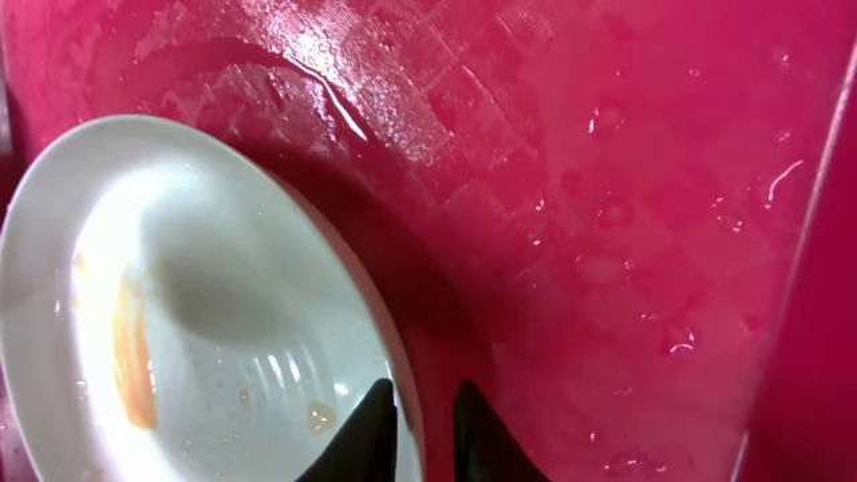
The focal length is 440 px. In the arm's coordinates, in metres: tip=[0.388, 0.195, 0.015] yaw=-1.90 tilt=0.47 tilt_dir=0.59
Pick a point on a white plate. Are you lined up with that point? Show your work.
White plate: pixel (147, 213)
Going straight down, the gripper lands at: (456, 358)
Error right in the image ≈ -0.105 m
Error up in the image ≈ 0.036 m
Image right, in the arm's axes = (cos(yaw), sin(yaw)) = (cos(-1.90), sin(-1.90)) = (-0.323, -0.946)
Image up, in the arm's axes = (-sin(yaw), cos(yaw)) = (0.946, -0.323)
Move = error right * image right + error up * image up = -0.105 * (-0.323, -0.946) + 0.036 * (0.946, -0.323) = (0.068, 0.088) m
Target = tip + move = (0.388, 0.195) + (0.068, 0.088) = (0.456, 0.283) m
Length of the move = sqrt(0.068^2 + 0.088^2) = 0.111 m
Lined up (within 0.02 m)? 0.111 >= 0.02, so no
